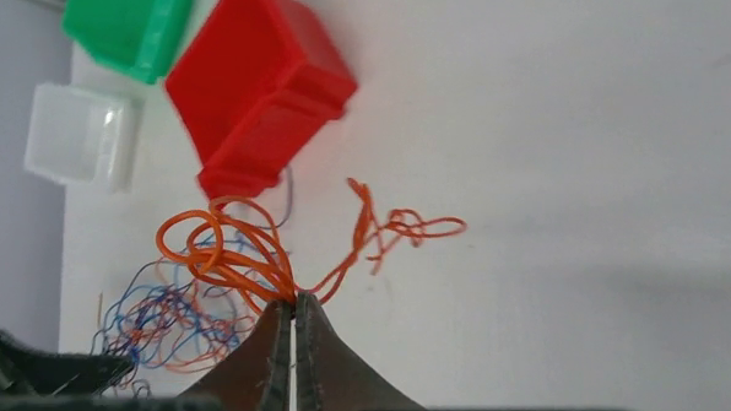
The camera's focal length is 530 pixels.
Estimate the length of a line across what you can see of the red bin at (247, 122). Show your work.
Actual size ≈ 12.8 cm
Edges: (190, 45), (305, 141)
Size in the image = √((305 − 190)² + (141 − 45)²) = 150 px
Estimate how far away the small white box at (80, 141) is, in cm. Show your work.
Actual size ≈ 12.0 cm
Edges: (75, 183), (88, 91)
Size in the image = √((88 − 75)² + (183 − 91)²) = 93 px
Depth = focal length × actual size ÷ size in the image = 530 × 12.0 ÷ 93 = 68.4 cm
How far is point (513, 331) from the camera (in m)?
0.316
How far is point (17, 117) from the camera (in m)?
0.869
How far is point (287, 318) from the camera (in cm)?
11.9
